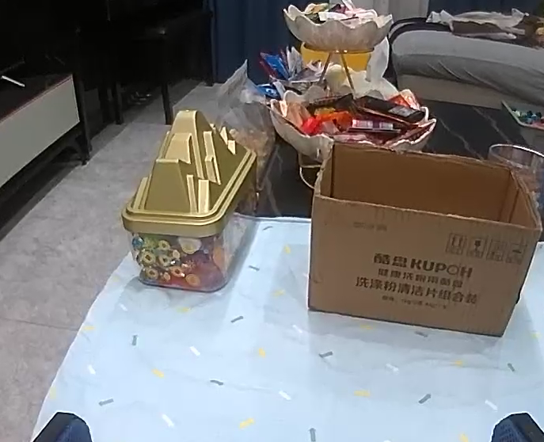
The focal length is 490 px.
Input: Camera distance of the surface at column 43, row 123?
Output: Approx. 162.2 centimeters.
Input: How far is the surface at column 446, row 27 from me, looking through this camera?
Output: Approx. 220.5 centimeters.
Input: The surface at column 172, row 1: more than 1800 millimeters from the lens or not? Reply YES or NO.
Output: YES.
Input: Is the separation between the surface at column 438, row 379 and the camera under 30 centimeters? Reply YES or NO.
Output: NO.
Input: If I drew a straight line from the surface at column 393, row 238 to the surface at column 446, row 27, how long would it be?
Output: Approx. 213.4 centimeters.
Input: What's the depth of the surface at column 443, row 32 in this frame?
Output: Approx. 212.3 centimeters.
